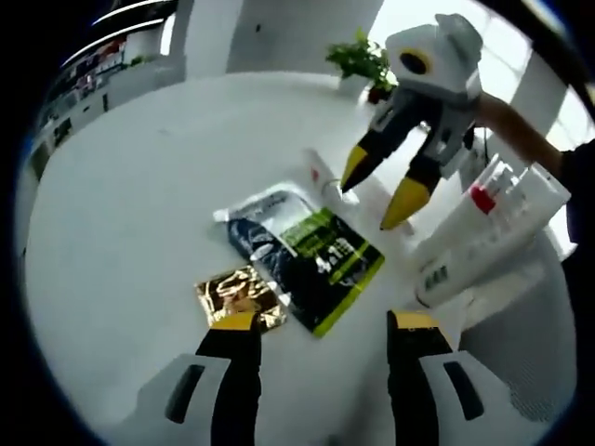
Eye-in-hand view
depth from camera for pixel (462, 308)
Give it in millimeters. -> 201 mm
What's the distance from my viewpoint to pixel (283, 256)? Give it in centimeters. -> 18.6 cm
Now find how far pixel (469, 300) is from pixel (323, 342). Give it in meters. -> 0.230 m
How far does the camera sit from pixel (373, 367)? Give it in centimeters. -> 13.8 cm
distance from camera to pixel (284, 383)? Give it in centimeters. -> 11.6 cm
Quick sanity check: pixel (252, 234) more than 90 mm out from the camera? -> yes
